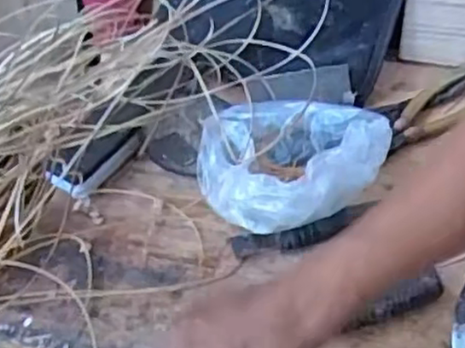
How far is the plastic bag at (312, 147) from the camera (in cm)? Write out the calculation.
Opposite edges: (197, 159), (386, 159)
True span ≈ 16.2 cm
Span in the image = 386 − 197 = 189 px
Focal length ≈ 680 px
Depth = focal length × true span ÷ span in the image = 680 × 16.2 ÷ 189 = 58.3 cm
